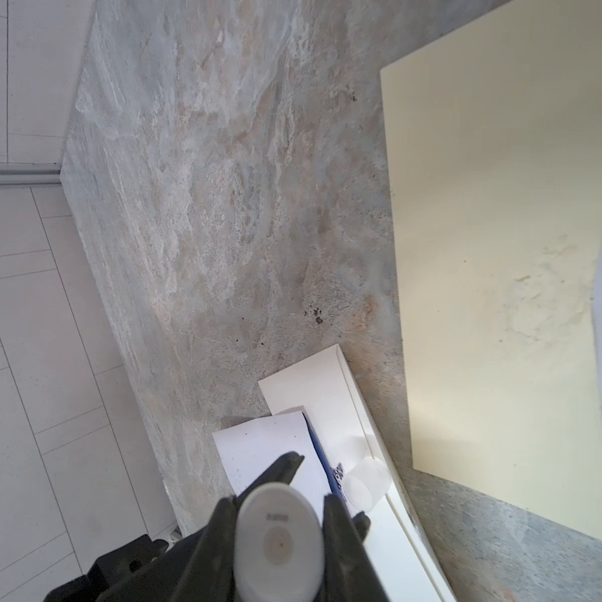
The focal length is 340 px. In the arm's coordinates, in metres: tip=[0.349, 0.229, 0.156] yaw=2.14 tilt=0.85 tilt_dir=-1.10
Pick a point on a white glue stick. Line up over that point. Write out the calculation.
White glue stick: at (278, 542)
Spot straight below the gripper: (463, 354)
Error right in the picture ≈ 0.010 m (as if seen from straight overhead; perspective puts the point's pixel left of the landing spot)
Error up in the picture ≈ 0.007 m (as if seen from straight overhead; perspective puts the point's pixel below the landing spot)
Picture right, in the arm's axes = (cos(yaw), sin(yaw)) = (cos(2.14), sin(2.14)) = (-0.539, 0.842)
Picture up, in the arm's axes = (-sin(yaw), cos(yaw)) = (-0.842, -0.539)
Move = error right * picture right + error up * picture up = 0.010 * (-0.539, 0.842) + 0.007 * (-0.842, -0.539) = (-0.011, 0.005) m
New position = tip + move = (0.349, 0.229) + (-0.011, 0.005) = (0.338, 0.234) m
Length of the move = sqrt((-0.011)^2 + 0.005^2) = 0.012 m
Lined up already (within 0.02 m)? 0.012 < 0.02, so yes
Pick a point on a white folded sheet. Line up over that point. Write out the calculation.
White folded sheet: at (323, 396)
Spot straight below the gripper: (463, 354)
Error right in the picture ≈ -0.091 m
Error up in the picture ≈ -0.069 m
Picture right, in the arm's axes = (cos(yaw), sin(yaw)) = (cos(2.14), sin(2.14)) = (-0.539, 0.842)
Picture up, in the arm's axes = (-sin(yaw), cos(yaw)) = (-0.842, -0.539)
Move = error right * picture right + error up * picture up = -0.091 * (-0.539, 0.842) + (-0.069) * (-0.842, -0.539) = (0.107, -0.039) m
New position = tip + move = (0.349, 0.229) + (0.107, -0.039) = (0.456, 0.190) m
Length of the move = sqrt(0.107^2 + (-0.039)^2) = 0.114 m
Lined up already (within 0.02 m)? 0.114 >= 0.02, so no
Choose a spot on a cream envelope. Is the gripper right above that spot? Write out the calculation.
Cream envelope: at (485, 260)
Spot straight below the gripper: (463, 354)
Error right in the picture ≈ 0.001 m
Error up in the picture ≈ 0.047 m
Picture right, in the arm's axes = (cos(yaw), sin(yaw)) = (cos(2.14), sin(2.14)) = (-0.539, 0.842)
Picture up, in the arm's axes = (-sin(yaw), cos(yaw)) = (-0.842, -0.539)
Move = error right * picture right + error up * picture up = 0.001 * (-0.539, 0.842) + 0.047 * (-0.842, -0.539) = (-0.040, -0.024) m
New position = tip + move = (0.349, 0.229) + (-0.040, -0.024) = (0.309, 0.205) m
Length of the move = sqrt((-0.040)^2 + (-0.024)^2) = 0.047 m
Lined up (within 0.02 m)? 0.047 >= 0.02, so no
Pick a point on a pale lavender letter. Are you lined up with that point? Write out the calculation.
Pale lavender letter: at (261, 448)
Spot straight below the gripper: (463, 354)
Error right in the picture ≈ -0.161 m
Error up in the picture ≈ -0.161 m
Picture right, in the arm's axes = (cos(yaw), sin(yaw)) = (cos(2.14), sin(2.14)) = (-0.539, 0.842)
Picture up, in the arm's axes = (-sin(yaw), cos(yaw)) = (-0.842, -0.539)
Move = error right * picture right + error up * picture up = -0.161 * (-0.539, 0.842) + (-0.161) * (-0.842, -0.539) = (0.222, -0.049) m
New position = tip + move = (0.349, 0.229) + (0.222, -0.049) = (0.571, 0.180) m
Length of the move = sqrt(0.222^2 + (-0.049)^2) = 0.227 m
Lined up (within 0.02 m)? 0.227 >= 0.02, so no
